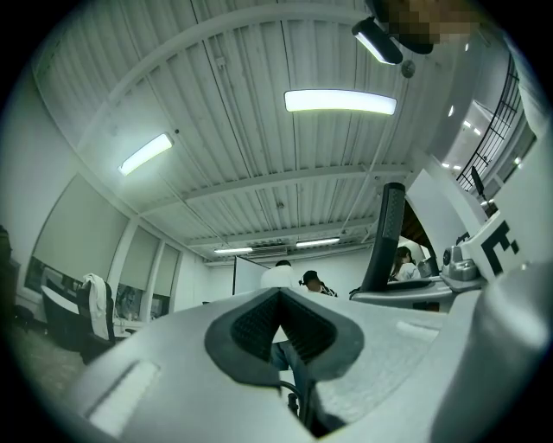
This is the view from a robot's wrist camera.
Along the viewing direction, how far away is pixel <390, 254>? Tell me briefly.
Approximately 0.12 m.
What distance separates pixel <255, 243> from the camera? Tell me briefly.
Depth: 3.80 m.
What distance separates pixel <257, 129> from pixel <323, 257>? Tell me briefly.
~3.83 m
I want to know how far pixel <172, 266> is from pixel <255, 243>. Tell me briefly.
Somewhere around 2.48 m.
